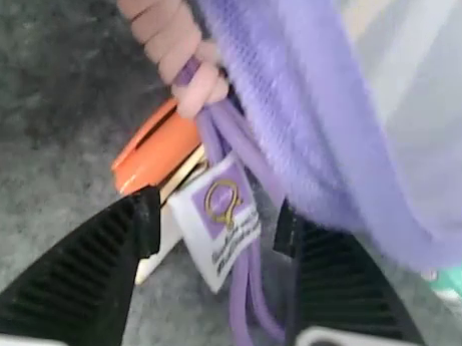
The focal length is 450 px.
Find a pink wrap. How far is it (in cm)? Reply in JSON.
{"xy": [163, 21], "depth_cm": 12.7}
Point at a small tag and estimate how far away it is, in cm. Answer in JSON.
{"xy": [218, 216], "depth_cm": 13.0}
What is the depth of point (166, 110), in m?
0.14
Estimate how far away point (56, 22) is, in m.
0.14
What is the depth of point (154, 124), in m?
0.14
